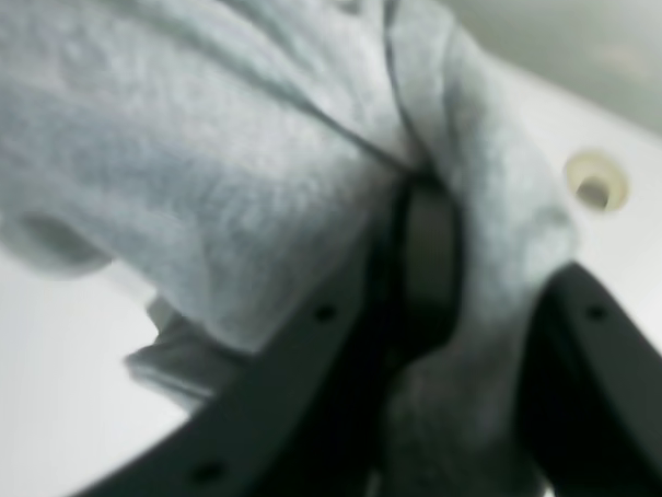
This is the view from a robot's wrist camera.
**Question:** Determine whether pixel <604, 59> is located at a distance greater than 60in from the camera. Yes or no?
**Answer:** No

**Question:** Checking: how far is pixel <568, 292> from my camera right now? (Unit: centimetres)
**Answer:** 8.5

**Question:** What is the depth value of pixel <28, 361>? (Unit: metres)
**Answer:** 0.438

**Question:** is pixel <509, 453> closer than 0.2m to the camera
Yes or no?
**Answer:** Yes

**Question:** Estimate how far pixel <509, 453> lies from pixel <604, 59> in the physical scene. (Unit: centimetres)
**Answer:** 58.6

